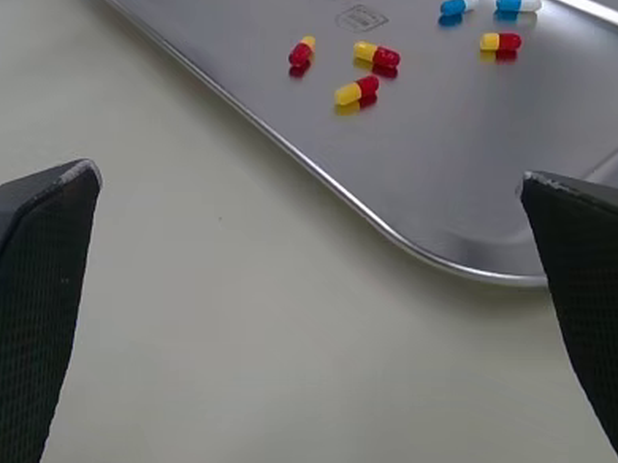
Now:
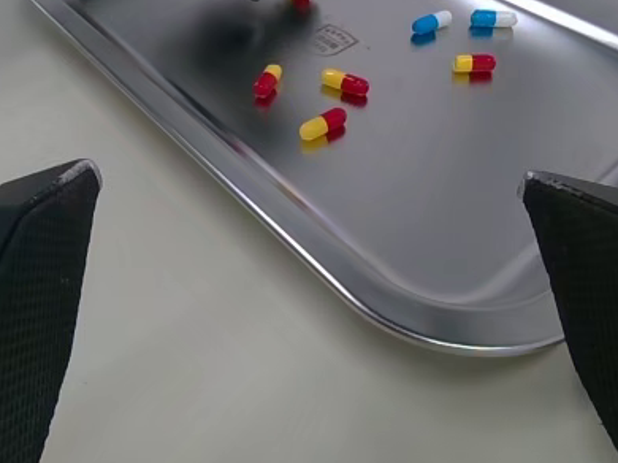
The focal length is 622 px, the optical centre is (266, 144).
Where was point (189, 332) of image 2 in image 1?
[231, 268]
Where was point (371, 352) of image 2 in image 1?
[405, 290]
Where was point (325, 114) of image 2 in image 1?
[359, 82]
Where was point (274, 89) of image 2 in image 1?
[308, 59]
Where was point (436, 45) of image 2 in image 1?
[463, 26]
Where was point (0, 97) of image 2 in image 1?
[46, 60]
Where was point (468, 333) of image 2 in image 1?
[499, 262]
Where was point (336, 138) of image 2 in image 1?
[368, 105]
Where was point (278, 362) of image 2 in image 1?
[316, 296]
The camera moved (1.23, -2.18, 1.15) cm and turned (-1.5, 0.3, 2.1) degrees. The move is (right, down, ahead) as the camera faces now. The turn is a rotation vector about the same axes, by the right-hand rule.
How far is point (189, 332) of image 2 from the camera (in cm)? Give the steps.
Match in image 1: (231, 268)
Lens distortion: small
Corrected for the turn = (231, 268) rotated by (1.5, -0.3, -2.1) degrees = (232, 252)
Disparity in y = 252 - 332 = -80 px
Pixels from centre = 252 - 144 = 108 px
Depth = (focal length * move down - pixels from centre * move ahead) / disparity = (622 * (-2.18) - 108 * 1.15) / (-80) = (-1355.96 - 124.2) / (-80) = -1480.16 / (-80) = 18.5 cm
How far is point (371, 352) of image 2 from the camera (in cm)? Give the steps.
Match in image 1: (405, 290)
Lens distortion: small
Corrected for the turn = (405, 290) rotated by (1.5, -0.3, -2.1) degrees = (406, 268)
Disparity in y = 268 - 352 = -84 px
Pixels from centre = 268 - 144 = 124 px
Depth = (focal length * move down - pixels from centre * move ahead) / disparity = (622 * (-2.18) - 124 * 1.15) / (-84) = (-1355.96 - 142.6) / (-84) = -1498.56 / (-84) = 17.8 cm
